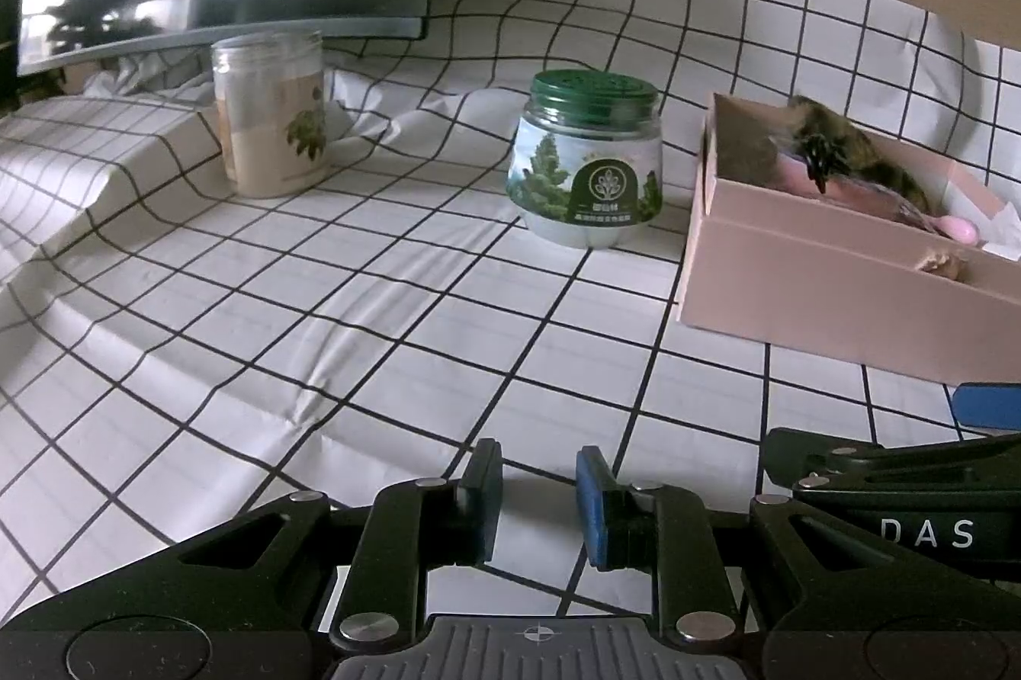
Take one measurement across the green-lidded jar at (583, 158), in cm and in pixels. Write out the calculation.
Physical size ≈ 7.4 cm
Endpoints: (511, 158), (661, 158)
Size in pixels = 661 - 511 = 150 px
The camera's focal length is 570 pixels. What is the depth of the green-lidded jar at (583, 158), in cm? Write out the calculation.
Distance = focal length · physical size / size in pixels = 570 · 7.4 / 150 = 28.1 cm
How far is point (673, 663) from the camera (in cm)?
5.3
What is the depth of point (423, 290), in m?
0.241
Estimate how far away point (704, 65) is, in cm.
38.4
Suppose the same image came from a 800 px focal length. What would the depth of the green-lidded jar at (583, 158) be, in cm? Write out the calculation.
Distance = focal length · physical size / size in pixels = 800 · 7.4 / 150 = 39.5 cm
